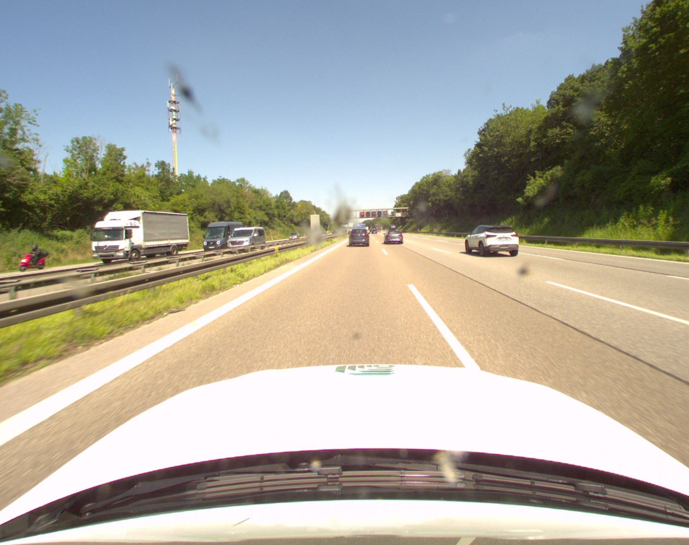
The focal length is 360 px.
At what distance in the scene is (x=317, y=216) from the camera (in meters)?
40.3

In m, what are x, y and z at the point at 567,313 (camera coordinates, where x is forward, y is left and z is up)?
(6.21, -3.83, -0.67)

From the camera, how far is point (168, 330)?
593 centimetres

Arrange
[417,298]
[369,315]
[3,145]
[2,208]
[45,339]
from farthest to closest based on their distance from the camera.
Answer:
[3,145], [2,208], [417,298], [369,315], [45,339]

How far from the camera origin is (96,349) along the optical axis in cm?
507

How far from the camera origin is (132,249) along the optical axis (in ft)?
90.3

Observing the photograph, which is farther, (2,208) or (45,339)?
(2,208)

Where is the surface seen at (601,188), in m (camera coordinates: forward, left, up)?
(28.92, -21.54, 6.92)

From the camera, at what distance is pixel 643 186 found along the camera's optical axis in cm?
2437

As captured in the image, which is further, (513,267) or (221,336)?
(513,267)

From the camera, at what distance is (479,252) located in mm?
21272

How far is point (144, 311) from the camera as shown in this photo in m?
6.59

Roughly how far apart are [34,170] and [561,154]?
5808 centimetres

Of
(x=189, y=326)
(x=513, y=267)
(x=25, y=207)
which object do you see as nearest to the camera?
(x=189, y=326)

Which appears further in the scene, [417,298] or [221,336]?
[417,298]

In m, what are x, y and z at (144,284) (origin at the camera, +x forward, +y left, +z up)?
(7.26, 3.81, -0.20)

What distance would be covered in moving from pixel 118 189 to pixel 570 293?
171 ft

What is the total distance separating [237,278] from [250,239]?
19718 mm

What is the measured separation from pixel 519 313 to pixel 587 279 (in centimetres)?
510

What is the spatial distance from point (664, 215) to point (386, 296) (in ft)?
73.4

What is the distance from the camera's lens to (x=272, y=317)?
6.57 meters

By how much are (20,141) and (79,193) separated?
43.0ft

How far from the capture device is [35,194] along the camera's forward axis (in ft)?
106
